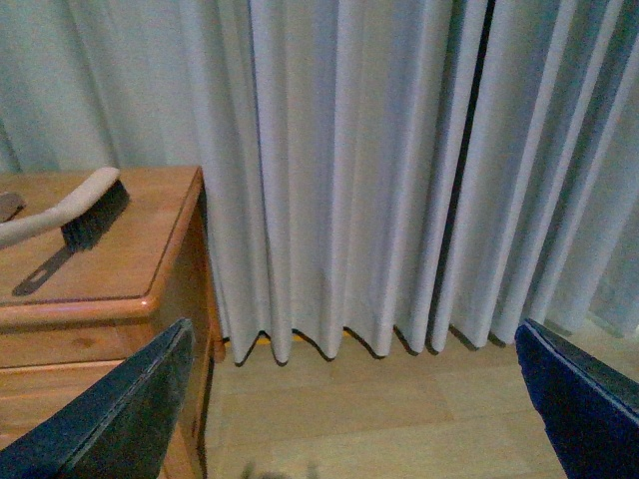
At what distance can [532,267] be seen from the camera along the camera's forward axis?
902mm

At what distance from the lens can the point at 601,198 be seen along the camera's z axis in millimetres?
850

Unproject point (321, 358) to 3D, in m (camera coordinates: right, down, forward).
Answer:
(0.005, 0.287, 0.994)

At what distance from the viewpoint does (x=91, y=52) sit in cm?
65.9

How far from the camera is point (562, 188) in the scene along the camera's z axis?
843 millimetres

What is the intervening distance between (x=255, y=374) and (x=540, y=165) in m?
0.781

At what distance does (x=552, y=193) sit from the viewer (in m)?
0.800

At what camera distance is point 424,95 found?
682mm

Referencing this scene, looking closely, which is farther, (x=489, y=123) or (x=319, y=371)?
(x=319, y=371)

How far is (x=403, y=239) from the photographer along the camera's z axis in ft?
2.709

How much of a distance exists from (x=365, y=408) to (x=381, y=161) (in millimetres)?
531

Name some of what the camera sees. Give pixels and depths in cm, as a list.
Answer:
- curtain (378, 170): 79.4 cm

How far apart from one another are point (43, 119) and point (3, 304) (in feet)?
1.329

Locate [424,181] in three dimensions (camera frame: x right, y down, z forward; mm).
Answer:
(208, -125, 791)

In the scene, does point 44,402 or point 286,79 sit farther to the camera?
point 286,79

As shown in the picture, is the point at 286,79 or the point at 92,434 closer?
the point at 92,434

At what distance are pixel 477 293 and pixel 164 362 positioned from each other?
3.172 ft

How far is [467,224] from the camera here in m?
0.843
